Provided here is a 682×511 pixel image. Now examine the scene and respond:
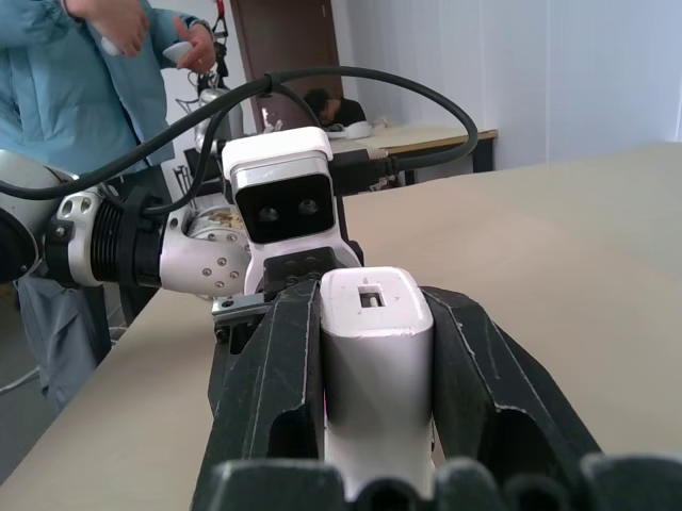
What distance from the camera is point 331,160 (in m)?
0.18

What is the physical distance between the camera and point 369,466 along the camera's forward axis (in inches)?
3.46

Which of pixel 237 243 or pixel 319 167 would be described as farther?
pixel 237 243

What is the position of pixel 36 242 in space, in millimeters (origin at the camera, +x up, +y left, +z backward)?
(8, 175, -244)

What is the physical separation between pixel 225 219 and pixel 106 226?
73 millimetres

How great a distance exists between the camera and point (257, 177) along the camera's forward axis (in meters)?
0.16

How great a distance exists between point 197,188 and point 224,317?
10.0 cm

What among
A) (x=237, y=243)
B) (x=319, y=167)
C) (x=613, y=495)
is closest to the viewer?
(x=613, y=495)

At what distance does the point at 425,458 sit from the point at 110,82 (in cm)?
105.5

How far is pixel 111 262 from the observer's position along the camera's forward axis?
257 millimetres

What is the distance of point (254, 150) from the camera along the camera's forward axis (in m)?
0.17

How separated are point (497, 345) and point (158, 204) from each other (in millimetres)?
247

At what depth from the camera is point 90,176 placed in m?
0.19

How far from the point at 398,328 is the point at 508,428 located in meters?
0.03

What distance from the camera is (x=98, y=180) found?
0.643 feet

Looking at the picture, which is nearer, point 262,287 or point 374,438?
point 374,438

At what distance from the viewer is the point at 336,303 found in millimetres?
86

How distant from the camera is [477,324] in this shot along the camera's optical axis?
0.239 ft

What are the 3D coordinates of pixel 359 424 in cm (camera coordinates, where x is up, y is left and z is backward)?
(-3.4, -0.5, -8.3)

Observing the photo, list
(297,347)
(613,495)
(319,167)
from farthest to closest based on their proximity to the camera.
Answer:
(319,167)
(297,347)
(613,495)

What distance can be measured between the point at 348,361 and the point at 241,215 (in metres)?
0.11

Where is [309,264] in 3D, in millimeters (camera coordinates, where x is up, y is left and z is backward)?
(-4, 11, -177)

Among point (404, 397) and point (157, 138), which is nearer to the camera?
point (404, 397)
